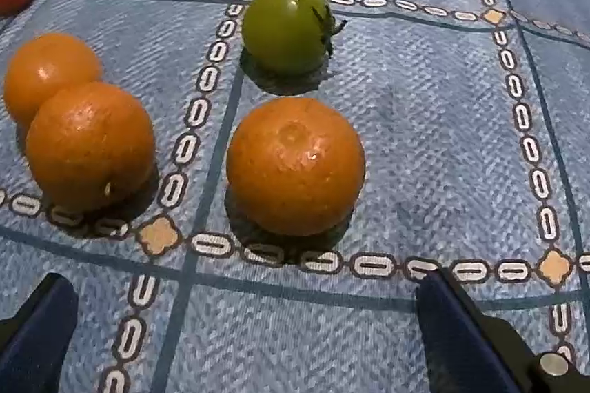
> Estimate the orange at <293, 156>'s real width, not how big it looks in the image. (Unit: centimetres) Answer in JSON.
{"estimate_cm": 3.6}
